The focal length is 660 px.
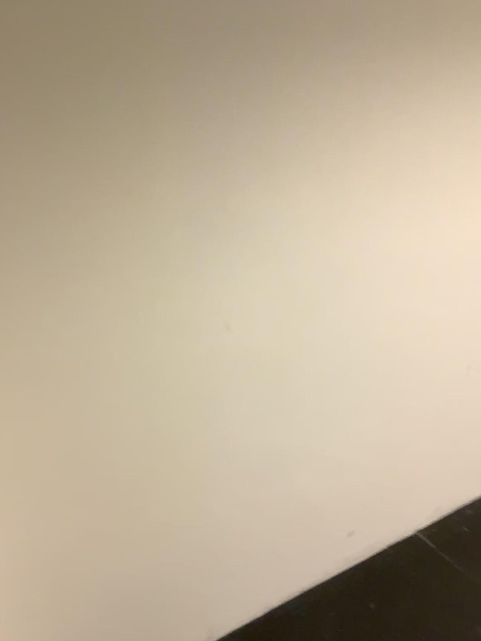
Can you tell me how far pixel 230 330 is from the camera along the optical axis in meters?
1.51

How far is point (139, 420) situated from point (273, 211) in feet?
1.79

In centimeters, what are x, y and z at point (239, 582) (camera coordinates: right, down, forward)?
(0, 73, 185)

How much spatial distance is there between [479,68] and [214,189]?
796mm

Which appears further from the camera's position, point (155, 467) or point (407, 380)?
point (407, 380)

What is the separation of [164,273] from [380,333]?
70 centimetres

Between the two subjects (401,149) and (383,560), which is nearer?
(401,149)

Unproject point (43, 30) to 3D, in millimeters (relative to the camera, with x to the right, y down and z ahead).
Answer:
(-319, -468, 1075)

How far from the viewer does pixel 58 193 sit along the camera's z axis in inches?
46.5

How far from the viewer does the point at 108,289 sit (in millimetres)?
1311

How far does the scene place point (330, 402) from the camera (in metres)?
1.79

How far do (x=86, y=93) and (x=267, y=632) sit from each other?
1.49 meters

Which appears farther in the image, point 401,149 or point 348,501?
point 348,501

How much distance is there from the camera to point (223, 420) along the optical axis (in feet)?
5.26

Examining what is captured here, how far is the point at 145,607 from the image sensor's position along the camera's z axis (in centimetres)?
168

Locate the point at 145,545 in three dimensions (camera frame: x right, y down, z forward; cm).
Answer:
(-23, 54, 161)

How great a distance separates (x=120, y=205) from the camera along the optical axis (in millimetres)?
1257

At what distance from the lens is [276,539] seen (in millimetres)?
1879

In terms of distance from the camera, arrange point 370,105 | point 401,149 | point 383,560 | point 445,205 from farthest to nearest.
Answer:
1. point 383,560
2. point 445,205
3. point 401,149
4. point 370,105

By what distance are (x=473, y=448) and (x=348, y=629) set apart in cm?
77

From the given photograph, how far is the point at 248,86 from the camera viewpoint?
4.32ft

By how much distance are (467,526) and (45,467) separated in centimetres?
146

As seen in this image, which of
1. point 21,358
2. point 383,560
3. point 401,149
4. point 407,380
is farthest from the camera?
point 383,560
